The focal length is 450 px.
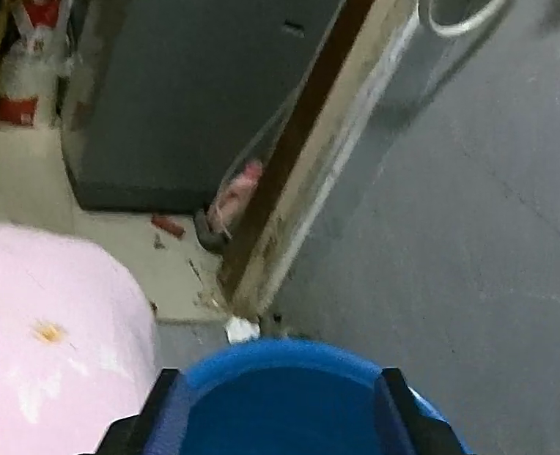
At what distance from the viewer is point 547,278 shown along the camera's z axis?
1.833ft

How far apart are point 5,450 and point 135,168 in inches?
40.14

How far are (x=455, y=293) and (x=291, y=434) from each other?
41.1 cm

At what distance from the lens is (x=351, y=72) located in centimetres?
75.6

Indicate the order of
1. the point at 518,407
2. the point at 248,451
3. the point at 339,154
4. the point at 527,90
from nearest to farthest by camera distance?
the point at 248,451, the point at 518,407, the point at 527,90, the point at 339,154

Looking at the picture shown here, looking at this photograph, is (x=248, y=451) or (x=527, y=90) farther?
(x=527, y=90)

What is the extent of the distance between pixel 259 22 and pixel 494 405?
927 mm

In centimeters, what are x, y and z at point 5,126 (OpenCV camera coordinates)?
(-91.0, -35.6, 127.5)

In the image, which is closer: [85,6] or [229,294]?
[229,294]

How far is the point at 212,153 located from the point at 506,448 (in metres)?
0.94

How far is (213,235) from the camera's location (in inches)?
46.33

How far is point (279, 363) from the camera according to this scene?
355 millimetres

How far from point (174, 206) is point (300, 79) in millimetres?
479

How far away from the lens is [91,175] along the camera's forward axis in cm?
104.0

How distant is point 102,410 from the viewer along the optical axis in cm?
15.4

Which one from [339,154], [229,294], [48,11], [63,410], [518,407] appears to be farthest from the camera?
[48,11]

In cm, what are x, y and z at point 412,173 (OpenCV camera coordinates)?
(24.2, -10.2, 79.7)

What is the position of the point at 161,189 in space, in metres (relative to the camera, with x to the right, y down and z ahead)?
(-0.309, -0.103, 1.151)

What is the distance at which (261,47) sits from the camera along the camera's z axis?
1025 millimetres

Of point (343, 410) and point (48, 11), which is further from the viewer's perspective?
point (48, 11)

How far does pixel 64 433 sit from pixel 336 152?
2.411 feet

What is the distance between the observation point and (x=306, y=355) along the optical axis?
0.36 meters

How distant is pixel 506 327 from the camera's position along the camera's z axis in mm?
603
